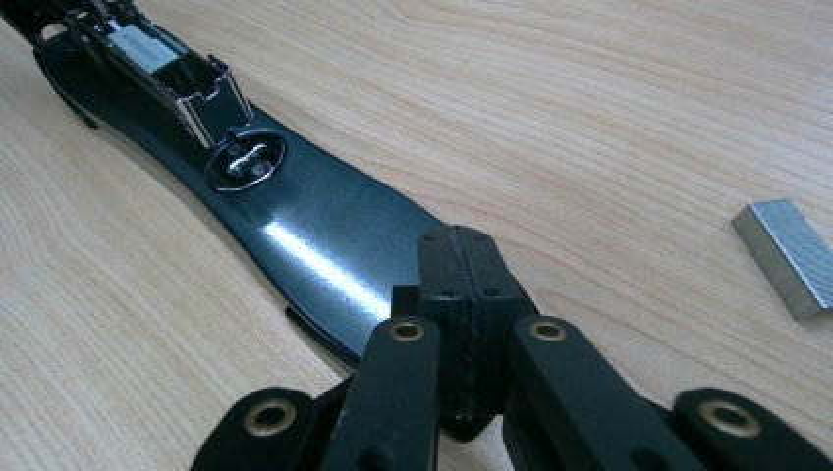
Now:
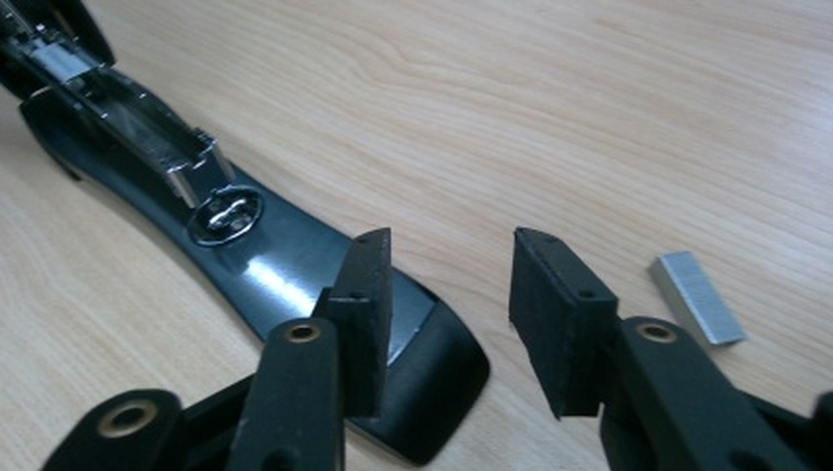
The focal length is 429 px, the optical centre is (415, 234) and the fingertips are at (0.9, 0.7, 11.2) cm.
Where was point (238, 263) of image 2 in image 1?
[260, 213]
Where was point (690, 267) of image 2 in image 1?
[787, 218]
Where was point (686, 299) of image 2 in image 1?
[786, 254]
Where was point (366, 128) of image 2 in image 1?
[398, 69]
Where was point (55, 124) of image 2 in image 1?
[70, 70]
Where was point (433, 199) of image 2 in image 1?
[474, 144]
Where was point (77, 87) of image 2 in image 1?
[84, 19]
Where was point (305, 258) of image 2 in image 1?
[334, 205]
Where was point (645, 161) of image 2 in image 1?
[725, 99]
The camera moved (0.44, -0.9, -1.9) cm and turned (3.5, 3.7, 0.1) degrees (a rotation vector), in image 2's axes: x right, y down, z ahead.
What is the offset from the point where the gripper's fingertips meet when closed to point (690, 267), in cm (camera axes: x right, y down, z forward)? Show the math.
In image 1: (787, 218)
Lens distortion: small
With the camera's turn undone = (787, 218) rotated by (-3.5, -3.7, -0.1) degrees = (741, 244)
Parallax in x = 741 − 690 = 51 px
Pixels from centre = 741 − 415 = 326 px
Depth = (focal length × move right − pixels from centre × move ahead) / parallax = (429 × 0.44 − 326 × (-1.9)) / 51 = (188.76 − (-619.4)) / 51 = 808.16 / 51 = 15.8 cm
Right of the camera = (x − centre x) × depth / focal length = (690 − 415) × 15.8 / 429 = 10.1 cm
Down from the camera = (y − centre y) × depth / focal length = (267 − 234) × 15.8 / 429 = 1.2 cm
From the fingertips = (right, down, depth) − fingertips = (10.1, 1.2, 15.8) − (0.9, 0.7, 11.2) = (9.2, 0.5, 4.6) cm
Would the fingertips close on that exact spot? no
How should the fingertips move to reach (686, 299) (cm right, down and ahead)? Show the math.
In image 1: (786, 254)
Lens distortion: small
With the camera's turn undone = (786, 254) rotated by (-3.5, -3.7, -0.1) degrees = (742, 278)
Parallax in x = 742 − 686 = 56 px
Pixels from centre = 742 − 415 = 327 px
Depth = (focal length × move right − pixels from centre × move ahead) / parallax = (429 × 0.44 − 327 × (-1.9)) / 56 = (188.76 − (-621.3)) / 56 = 810.06 / 56 = 14.5 cm
Right of the camera = (x − centre x) × depth / focal length = (686 − 415) × 14.5 / 429 = 9.2 cm
Down from the camera = (y − centre y) × depth / focal length = (299 − 234) × 14.5 / 429 = 2.2 cm
From the fingertips = (right, down, depth) − fingertips = (9.2, 2.2, 14.5) − (0.9, 0.7, 11.2) = (8.3, 1.5, 3.3) cm
Would the fingertips close on that exact spot? no
